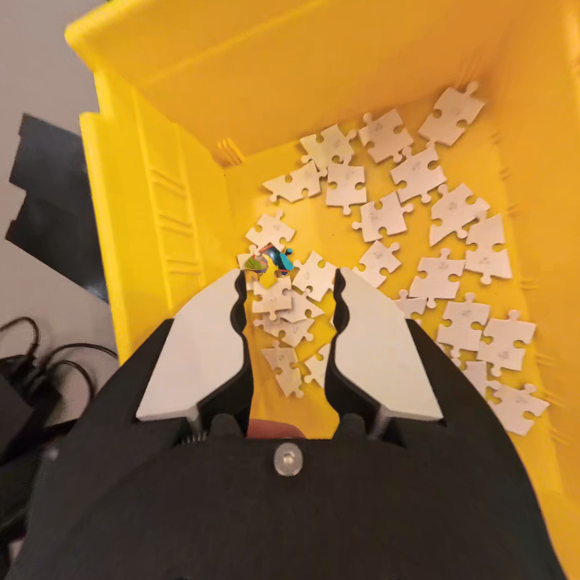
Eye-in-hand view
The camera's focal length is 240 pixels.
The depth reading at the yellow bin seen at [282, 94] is 14.2 cm.
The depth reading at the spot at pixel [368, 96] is 15.2 cm.
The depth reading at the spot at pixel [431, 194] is 15.9 cm.
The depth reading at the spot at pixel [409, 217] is 16.2 cm.
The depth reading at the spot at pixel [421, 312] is 15.9 cm.
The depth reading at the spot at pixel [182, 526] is 4.1 cm.
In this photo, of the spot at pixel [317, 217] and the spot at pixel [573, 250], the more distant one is the spot at pixel [317, 217].
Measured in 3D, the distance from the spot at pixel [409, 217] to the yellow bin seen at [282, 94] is 10.8 cm.
